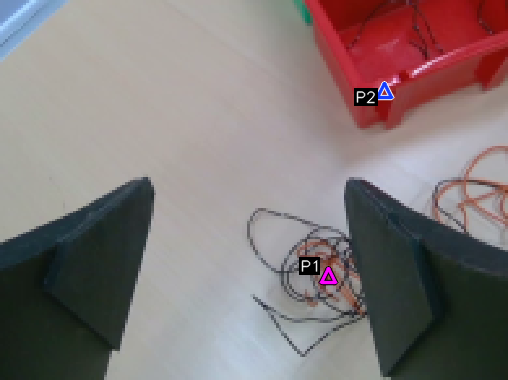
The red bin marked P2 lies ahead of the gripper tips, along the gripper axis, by 114 mm.
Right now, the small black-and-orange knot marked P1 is 183 mm from the gripper tips.
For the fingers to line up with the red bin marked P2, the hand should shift 87 mm right.
